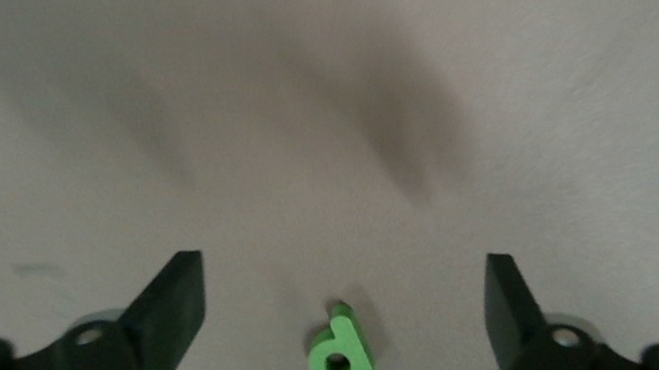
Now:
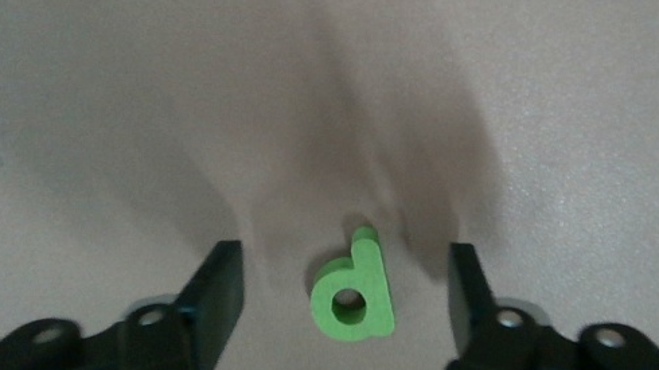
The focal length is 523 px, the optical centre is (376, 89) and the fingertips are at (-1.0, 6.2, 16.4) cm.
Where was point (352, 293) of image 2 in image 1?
[338, 355]
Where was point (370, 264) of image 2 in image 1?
[346, 334]
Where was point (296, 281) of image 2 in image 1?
[297, 353]
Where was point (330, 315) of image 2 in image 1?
out of view
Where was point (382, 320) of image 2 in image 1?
out of view
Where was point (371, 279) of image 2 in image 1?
[350, 344]
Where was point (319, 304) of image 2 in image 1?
[315, 367]
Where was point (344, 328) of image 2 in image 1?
out of view
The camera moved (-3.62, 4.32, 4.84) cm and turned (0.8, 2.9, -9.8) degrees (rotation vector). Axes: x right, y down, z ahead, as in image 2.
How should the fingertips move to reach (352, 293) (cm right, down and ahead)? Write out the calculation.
In image 1: (338, 355)
Lens distortion: small
With the camera's turn undone = (338, 355) rotated by (-0.8, -2.9, 9.8) degrees = (265, 353)
Parallax in x = 265 − 352 = -87 px
Pixels from centre = 265 − 376 = -111 px
Depth = (focal length × move right − pixels from centre × move ahead) / parallax = (523 × (-3.62) − (-111) × 4.84) / (-87) = (-1893.26 − (-537.24)) / (-87) = -1356.02 / (-87) = 15.6 cm
Right of the camera = (x − centre x) × depth / focal length = (352 − 376) × 15.6 / 523 = -0.7 cm
Down from the camera = (y − centre y) × depth / focal length = (293 − 89) × 15.6 / 523 = 6.1 cm
From the fingertips = (right, down, depth) − fingertips = (-0.7, 6.1, 15.6) − (-1.0, 6.2, 16.4) = (0.3, -0.1, -0.8) cm
Is that point where the fingertips would close? yes
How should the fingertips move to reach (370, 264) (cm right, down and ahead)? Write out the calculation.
In image 1: (346, 334)
Lens distortion: small
With the camera's turn undone = (346, 334) rotated by (-0.8, -2.9, 9.8) degrees = (277, 333)
Parallax in x = 277 − 370 = -93 px
Pixels from centre = 277 − 376 = -99 px
Depth = (focal length × move right − pixels from centre × move ahead) / parallax = (523 × (-3.62) − (-99) × 4.84) / (-93) = (-1893.26 − (-479.16)) / (-93) = -1414.1 / (-93) = 15.2 cm
Right of the camera = (x − centre x) × depth / focal length = (370 − 376) × 15.2 / 523 = -0.2 cm
Down from the camera = (y − centre y) × depth / focal length = (264 − 89) × 15.2 / 523 = 5.1 cm
From the fingertips = (right, down, depth) − fingertips = (-0.2, 5.1, 15.2) − (-1.0, 6.2, 16.4) = (0.8, -1.1, -1.2) cm
Is that point where the fingertips would close? maybe
